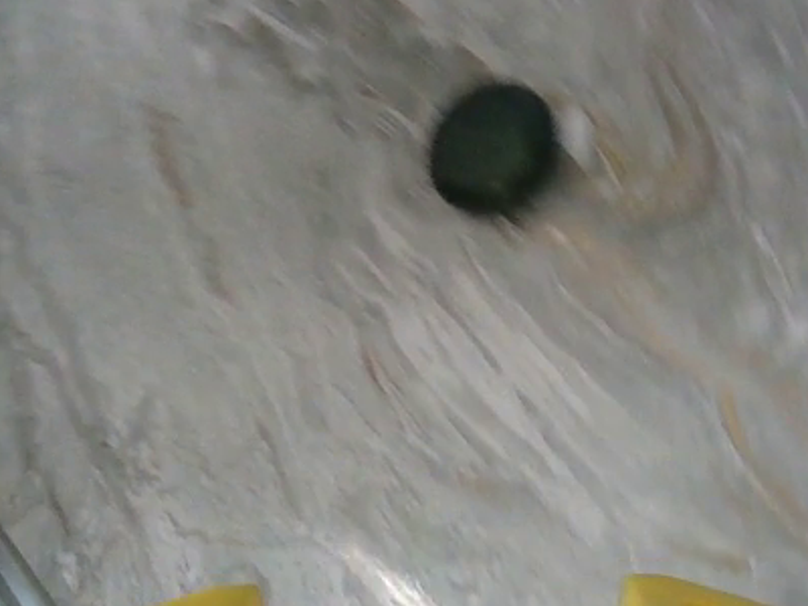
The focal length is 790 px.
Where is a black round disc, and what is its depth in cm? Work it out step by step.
Location: (495, 138)
Edge pixels: (493, 83), (493, 213)
Span in pixels = 213 − 83 = 130 px
Actual span ≈ 4.6 cm
Depth = focal length × actual span / span in pixels = 790 × 4.6 / 130 = 28.0 cm
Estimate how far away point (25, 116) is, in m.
0.453
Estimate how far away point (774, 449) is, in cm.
23.1
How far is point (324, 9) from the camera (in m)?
0.355
